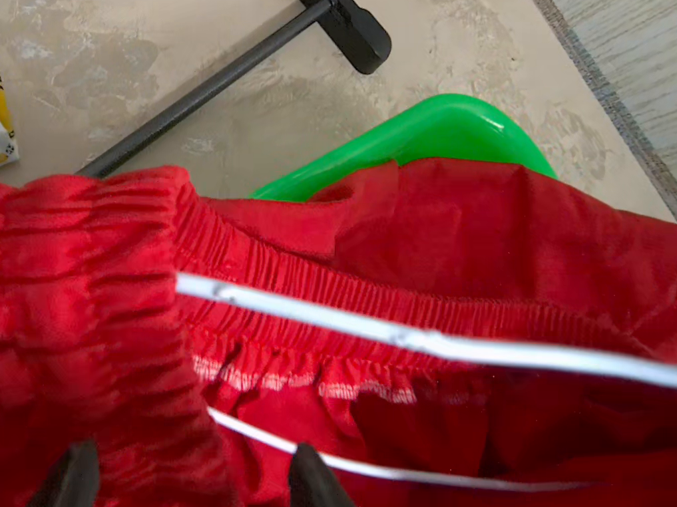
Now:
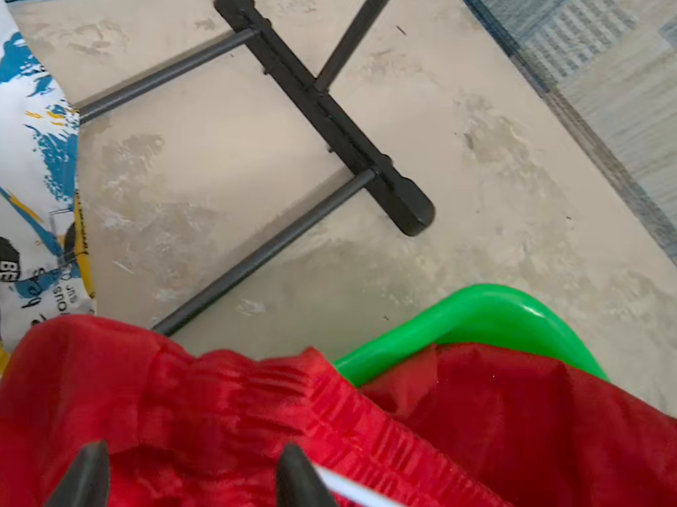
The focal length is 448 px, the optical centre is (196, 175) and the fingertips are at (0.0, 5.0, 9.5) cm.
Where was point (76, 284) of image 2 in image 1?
out of view
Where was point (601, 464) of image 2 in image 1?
[551, 257]
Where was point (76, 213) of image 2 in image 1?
out of view
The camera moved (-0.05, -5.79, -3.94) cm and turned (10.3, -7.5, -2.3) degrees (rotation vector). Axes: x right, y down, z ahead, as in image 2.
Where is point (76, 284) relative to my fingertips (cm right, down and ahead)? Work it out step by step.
Same point in image 1: out of view, so can't triangulate
Depth by eye: about 31.7 cm
Right of the camera: about -8.5 cm
Down from the camera: about 7.2 cm
Offset = (right, down, depth) - fingertips = (-8.5, 7.2, 31.7) - (0.0, 5.0, 9.5) = (-8.5, 2.2, 22.2) cm
Is that point where the fingertips would close? no
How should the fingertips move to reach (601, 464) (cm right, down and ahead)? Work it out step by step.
Same point in image 1: (551, 257)
Lens distortion: small, but non-square pixels can throw off triangulation
Depth by eye: about 22.8 cm
Right of the camera: about 20.7 cm
Down from the camera: about 13.8 cm
Offset = (right, down, depth) - fingertips = (20.7, 13.8, 22.8) - (0.0, 5.0, 9.5) = (20.7, 8.8, 13.3) cm
Is that point where the fingertips would close? no
